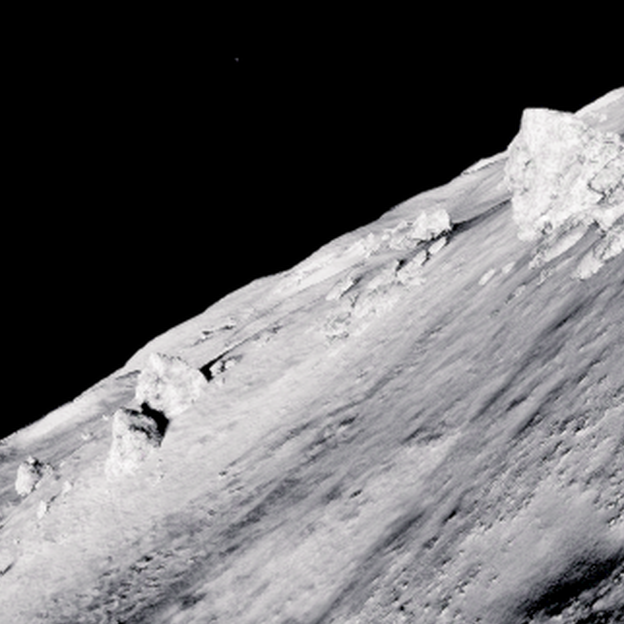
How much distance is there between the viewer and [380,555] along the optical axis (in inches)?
351

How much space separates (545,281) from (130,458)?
74.2 feet

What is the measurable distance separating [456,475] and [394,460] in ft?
9.54

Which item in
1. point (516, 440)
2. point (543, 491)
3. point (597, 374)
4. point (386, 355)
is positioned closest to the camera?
point (543, 491)

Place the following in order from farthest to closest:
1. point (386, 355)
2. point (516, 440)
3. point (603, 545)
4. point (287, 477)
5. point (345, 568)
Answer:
point (386, 355), point (287, 477), point (345, 568), point (516, 440), point (603, 545)

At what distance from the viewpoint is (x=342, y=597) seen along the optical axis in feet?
29.3

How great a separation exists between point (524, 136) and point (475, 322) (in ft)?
22.7

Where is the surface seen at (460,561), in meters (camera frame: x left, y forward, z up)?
(-1.51, 6.79, -2.46)

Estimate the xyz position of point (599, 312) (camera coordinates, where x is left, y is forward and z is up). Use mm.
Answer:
(-4051, 8830, 36)

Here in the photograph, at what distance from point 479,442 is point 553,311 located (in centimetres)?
334

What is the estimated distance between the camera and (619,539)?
4914mm

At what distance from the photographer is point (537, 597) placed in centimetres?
528

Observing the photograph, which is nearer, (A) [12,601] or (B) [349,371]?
(B) [349,371]

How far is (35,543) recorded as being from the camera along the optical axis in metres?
29.5

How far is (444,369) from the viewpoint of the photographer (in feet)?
46.7

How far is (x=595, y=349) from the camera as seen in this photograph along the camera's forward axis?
7.87m

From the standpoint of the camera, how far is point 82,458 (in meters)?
34.8

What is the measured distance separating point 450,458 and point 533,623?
4557mm

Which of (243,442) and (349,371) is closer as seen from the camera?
(349,371)

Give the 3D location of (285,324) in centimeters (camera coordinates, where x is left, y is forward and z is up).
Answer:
(143, 3447, -48)

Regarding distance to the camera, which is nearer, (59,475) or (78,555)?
(78,555)

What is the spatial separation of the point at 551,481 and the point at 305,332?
24913 millimetres

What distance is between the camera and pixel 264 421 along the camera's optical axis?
84.9 feet
